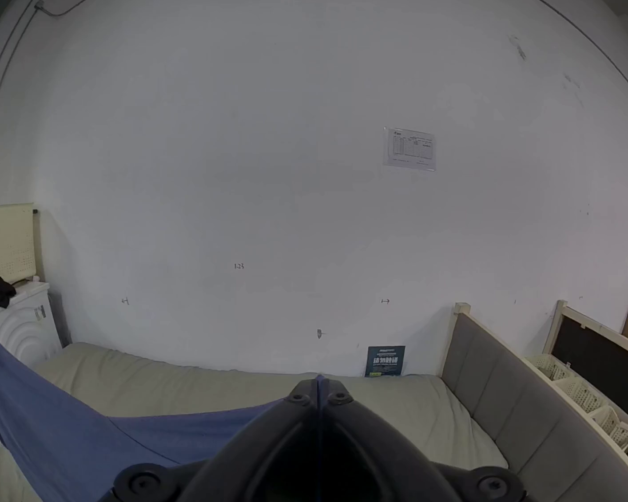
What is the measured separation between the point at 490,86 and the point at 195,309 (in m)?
1.755

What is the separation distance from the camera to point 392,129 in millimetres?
925

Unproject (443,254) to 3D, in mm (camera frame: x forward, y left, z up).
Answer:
(991, -553, -4)

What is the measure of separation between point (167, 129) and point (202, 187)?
1.131 feet

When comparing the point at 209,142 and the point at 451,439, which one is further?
the point at 209,142

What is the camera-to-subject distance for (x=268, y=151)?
3.112ft

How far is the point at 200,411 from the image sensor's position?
719 mm

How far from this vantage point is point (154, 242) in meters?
1.001

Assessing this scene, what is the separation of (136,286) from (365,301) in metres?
1.088

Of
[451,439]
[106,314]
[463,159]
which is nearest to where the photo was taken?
[451,439]

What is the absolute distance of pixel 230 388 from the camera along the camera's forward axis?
0.886 meters

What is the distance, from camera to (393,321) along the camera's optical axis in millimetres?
1035

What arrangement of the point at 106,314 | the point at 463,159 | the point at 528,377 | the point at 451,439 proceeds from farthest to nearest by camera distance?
the point at 106,314 → the point at 463,159 → the point at 451,439 → the point at 528,377

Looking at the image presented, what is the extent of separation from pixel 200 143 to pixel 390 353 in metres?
1.247

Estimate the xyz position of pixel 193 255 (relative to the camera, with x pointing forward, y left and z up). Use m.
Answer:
(1.006, 0.515, -0.012)

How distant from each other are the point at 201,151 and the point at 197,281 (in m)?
0.555

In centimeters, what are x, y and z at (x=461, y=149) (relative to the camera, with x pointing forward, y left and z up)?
(92.5, -63.0, 45.9)

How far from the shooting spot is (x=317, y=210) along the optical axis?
97.8cm

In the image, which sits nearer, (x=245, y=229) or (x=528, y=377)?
(x=528, y=377)

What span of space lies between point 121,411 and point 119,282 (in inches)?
25.58

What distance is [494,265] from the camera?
38.99 inches

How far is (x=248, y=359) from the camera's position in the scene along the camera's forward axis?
1063 millimetres

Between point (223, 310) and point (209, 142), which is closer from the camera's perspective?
point (209, 142)
